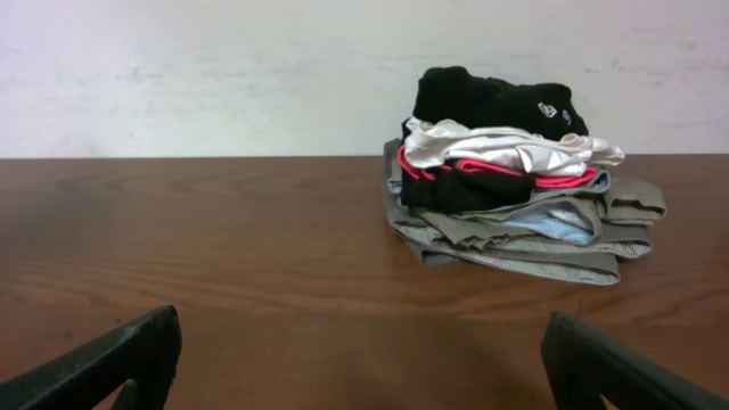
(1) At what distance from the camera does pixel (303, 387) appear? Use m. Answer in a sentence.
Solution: From the viewpoint of this photo, pixel (303, 387) is 0.265 metres away.
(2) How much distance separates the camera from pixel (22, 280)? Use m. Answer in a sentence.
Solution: Pixel (22, 280) is at a depth of 0.380 metres.
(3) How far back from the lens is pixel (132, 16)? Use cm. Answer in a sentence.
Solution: Measured from the camera, pixel (132, 16) is 54.6 centimetres away.
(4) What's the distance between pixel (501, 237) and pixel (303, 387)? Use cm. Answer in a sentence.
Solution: Measured in 3D, the distance from pixel (501, 237) to pixel (303, 387) is 22.9 centimetres.
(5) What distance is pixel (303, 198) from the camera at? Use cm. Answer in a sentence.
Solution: Seen from the camera, pixel (303, 198) lies at a depth of 50.8 centimetres.
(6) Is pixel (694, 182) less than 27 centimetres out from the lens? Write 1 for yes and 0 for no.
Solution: 0
